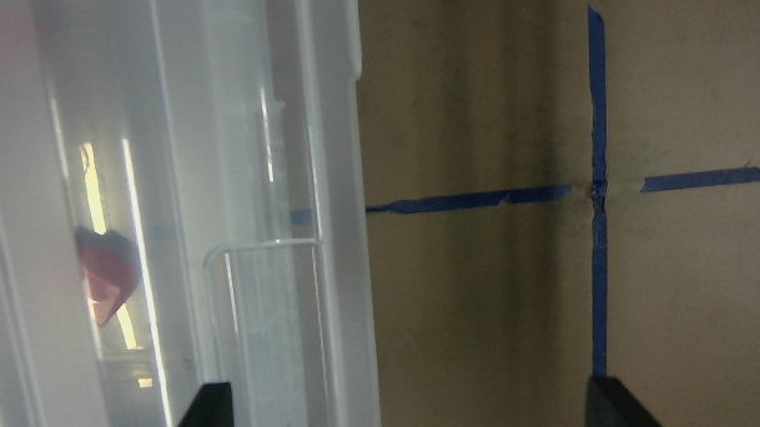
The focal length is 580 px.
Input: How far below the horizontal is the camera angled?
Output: 74°
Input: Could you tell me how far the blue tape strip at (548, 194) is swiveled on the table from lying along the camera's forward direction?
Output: 89°
